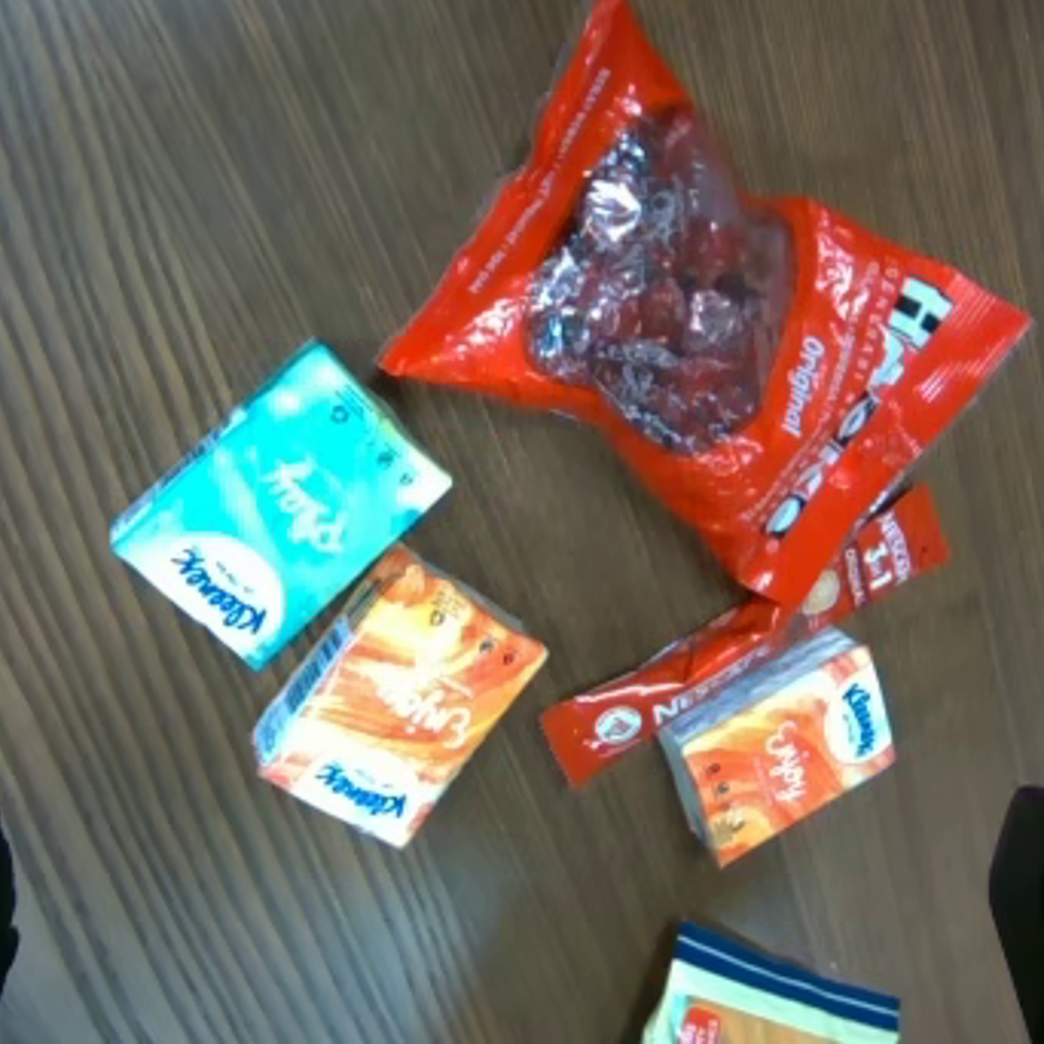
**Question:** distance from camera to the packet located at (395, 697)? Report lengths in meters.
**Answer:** about 0.276 m

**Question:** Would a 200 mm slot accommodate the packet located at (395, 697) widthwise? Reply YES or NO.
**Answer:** YES

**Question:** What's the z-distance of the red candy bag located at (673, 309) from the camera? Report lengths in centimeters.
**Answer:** about 26.3 cm

